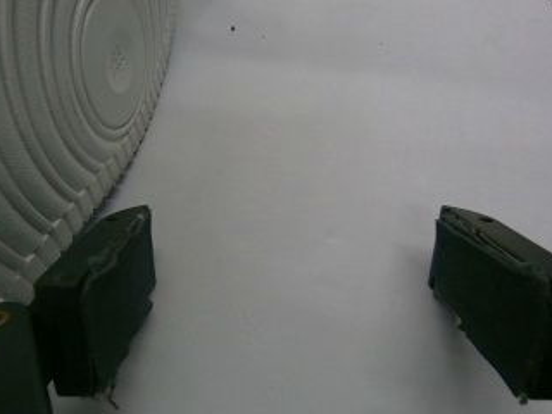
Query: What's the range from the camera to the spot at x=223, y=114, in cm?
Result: 13.4 cm
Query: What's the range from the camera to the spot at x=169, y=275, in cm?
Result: 10.5 cm
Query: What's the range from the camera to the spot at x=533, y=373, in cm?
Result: 6.4 cm
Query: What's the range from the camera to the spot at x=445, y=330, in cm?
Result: 9.1 cm
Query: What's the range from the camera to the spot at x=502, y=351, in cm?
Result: 7.0 cm
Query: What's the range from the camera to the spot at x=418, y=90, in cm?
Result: 14.2 cm
